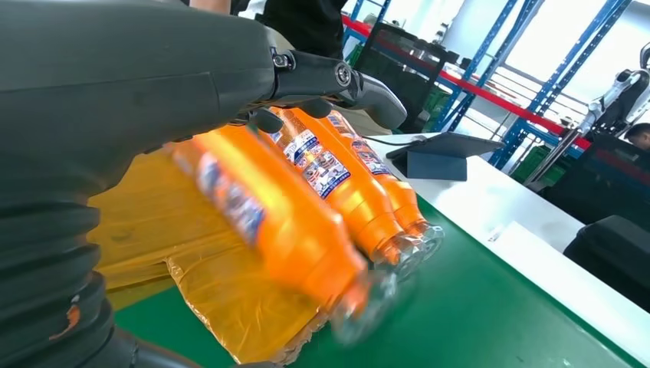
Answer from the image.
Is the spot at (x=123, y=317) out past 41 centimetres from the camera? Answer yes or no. No.
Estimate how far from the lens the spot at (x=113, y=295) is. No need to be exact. Approx. 24 centimetres.
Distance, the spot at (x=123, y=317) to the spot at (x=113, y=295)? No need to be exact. Approx. 2 centimetres.
